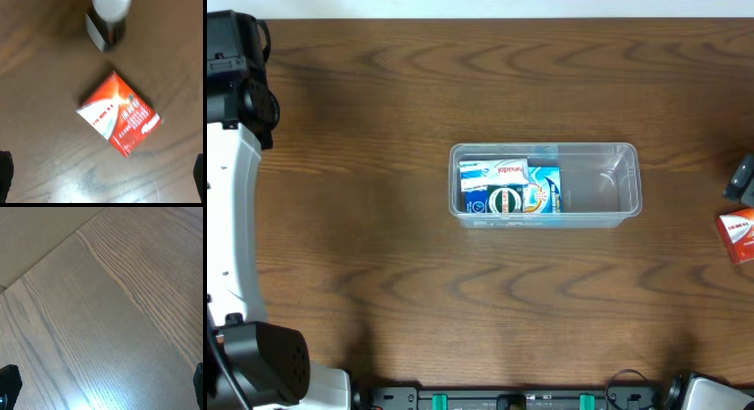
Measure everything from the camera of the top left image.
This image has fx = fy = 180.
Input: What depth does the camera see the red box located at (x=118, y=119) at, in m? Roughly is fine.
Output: about 0.23 metres
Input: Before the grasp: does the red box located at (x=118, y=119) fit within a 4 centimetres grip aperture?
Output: no
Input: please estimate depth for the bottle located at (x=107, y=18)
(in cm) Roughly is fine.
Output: about 16 centimetres
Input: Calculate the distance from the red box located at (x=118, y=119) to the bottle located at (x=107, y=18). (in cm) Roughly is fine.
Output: about 12 centimetres
